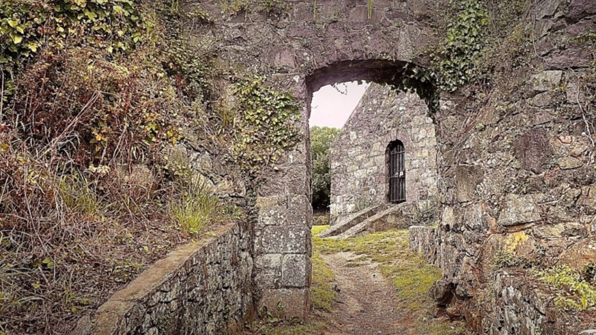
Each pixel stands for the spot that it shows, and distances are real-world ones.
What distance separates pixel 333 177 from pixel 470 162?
9640 millimetres

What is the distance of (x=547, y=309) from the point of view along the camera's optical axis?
2611 millimetres

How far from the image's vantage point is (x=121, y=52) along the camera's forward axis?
461 cm

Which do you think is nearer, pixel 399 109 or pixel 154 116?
pixel 154 116

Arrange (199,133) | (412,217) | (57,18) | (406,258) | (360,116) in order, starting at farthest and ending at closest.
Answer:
(360,116), (412,217), (406,258), (199,133), (57,18)

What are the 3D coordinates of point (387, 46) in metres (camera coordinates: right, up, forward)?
(0.99, 1.34, 5.15)

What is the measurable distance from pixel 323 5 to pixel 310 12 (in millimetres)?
165

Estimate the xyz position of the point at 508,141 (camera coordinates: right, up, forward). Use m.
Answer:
(1.76, 0.22, 3.87)

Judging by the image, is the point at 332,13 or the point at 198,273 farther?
the point at 332,13

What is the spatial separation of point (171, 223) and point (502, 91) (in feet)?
10.5

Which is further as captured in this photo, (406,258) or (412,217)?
(412,217)

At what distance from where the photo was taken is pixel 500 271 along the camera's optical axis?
353cm

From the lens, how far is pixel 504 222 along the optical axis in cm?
377

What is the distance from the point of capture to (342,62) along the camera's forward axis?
17.1ft

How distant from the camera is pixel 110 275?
9.38 ft

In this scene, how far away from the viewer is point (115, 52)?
453 centimetres

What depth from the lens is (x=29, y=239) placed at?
2804mm

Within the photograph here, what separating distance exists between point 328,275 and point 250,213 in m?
2.52

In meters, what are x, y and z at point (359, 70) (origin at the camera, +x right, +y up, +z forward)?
(0.73, 1.16, 5.53)

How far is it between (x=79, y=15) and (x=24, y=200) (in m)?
2.10

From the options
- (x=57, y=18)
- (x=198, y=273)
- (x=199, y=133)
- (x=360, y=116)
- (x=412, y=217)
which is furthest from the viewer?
(x=360, y=116)

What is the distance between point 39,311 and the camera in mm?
2374

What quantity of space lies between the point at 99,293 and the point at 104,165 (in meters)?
1.51
